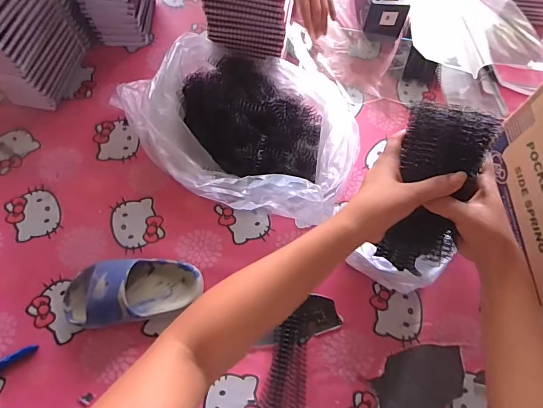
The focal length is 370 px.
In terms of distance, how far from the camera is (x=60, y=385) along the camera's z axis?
511mm

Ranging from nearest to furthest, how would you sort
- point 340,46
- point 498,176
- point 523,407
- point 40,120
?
point 523,407 < point 498,176 < point 40,120 < point 340,46

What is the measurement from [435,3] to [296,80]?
42.4cm

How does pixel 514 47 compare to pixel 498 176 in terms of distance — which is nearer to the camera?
pixel 498 176

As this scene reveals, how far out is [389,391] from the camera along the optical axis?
1.654 ft

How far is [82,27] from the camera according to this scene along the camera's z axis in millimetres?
683

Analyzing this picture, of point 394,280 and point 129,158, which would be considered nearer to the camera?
point 394,280

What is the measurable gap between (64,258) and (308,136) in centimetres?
41.6

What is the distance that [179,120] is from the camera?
0.57 m

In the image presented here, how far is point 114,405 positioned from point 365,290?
36.5cm

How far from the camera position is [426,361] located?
0.52 meters

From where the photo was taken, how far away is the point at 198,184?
536 millimetres

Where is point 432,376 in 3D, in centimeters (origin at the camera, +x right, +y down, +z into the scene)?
(21.9, 23.1, 51.4)

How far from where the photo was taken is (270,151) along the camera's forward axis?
0.57m

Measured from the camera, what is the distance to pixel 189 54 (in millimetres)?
607

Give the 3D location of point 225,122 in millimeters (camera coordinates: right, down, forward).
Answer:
(-69, -124, 561)

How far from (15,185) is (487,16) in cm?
95.6

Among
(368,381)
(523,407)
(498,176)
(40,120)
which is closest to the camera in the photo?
(523,407)

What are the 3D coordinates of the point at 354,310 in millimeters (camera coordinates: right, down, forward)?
(118, 149, 539)

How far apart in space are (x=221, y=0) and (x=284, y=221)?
0.35 meters

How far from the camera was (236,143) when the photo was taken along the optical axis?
568 millimetres

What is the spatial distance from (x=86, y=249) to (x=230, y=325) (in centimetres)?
32.5
